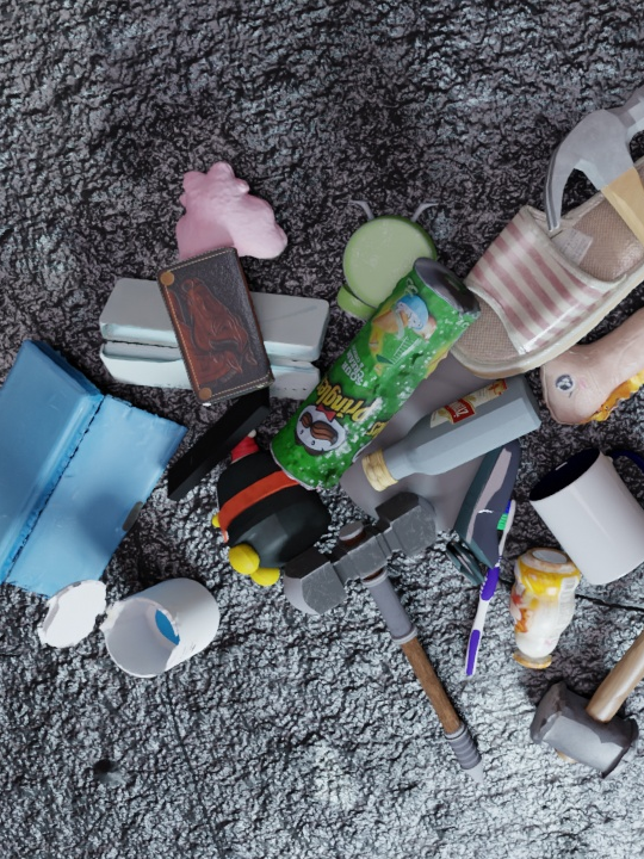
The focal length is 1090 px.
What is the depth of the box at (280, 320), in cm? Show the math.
Opposite edges: (98, 324), (321, 349)
Real span: about 20.4 cm
Span in pixels = sqrt((321 - 98)^2 + (349 - 324)^2) = 224 px
Depth = focal length * real span / span in pixels = 1090 * 20.4 / 224 = 99.3 cm
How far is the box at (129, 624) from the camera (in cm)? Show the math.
Opposite edges: (37, 631), (219, 626)
Real span: about 16.8 cm
Span in pixels = sqrt((219 - 37)^2 + (631 - 626)^2) = 182 px
Depth = focal length * real span / span in pixels = 1090 * 16.8 / 182 = 100.6 cm
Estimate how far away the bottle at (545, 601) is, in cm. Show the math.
Opposite edges: (552, 548), (530, 668)
Real span: about 11.5 cm
Span in pixels = sqrt((552 - 530)^2 + (668 - 548)^2) = 122 px
Depth = focal length * real span / span in pixels = 1090 * 11.5 / 122 = 102.7 cm
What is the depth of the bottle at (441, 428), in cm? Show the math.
Opposite edges: (366, 477), (532, 398)
Real span: about 16.3 cm
Span in pixels = sqrt((532 - 366)^2 + (477 - 398)^2) = 184 px
Depth = focal length * real span / span in pixels = 1090 * 16.3 / 184 = 96.6 cm
